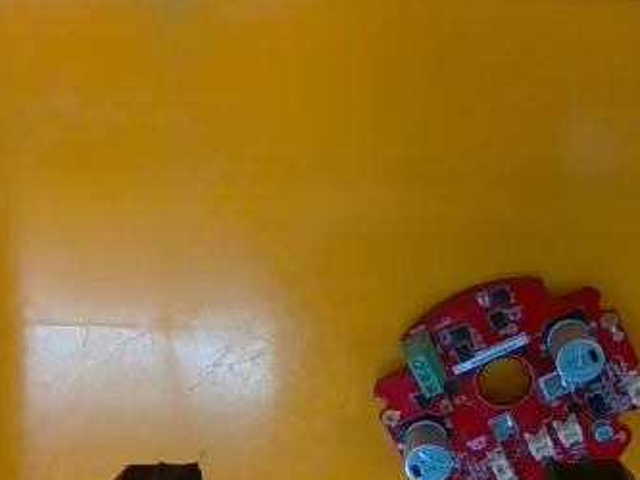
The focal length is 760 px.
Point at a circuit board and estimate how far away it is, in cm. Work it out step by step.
Location: (485, 392)
Edge pixels: (396, 446), (628, 339)
Apparent span = sqrt((628 - 396)**2 + (446 - 339)**2) = 255 px
Real span ~ 9.0 cm
Distance from the camera = focal length * real span / apparent span = 760 * 9.0 / 255 = 26.8 cm
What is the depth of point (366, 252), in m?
0.251
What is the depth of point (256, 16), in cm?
22.0
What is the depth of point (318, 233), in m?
0.247
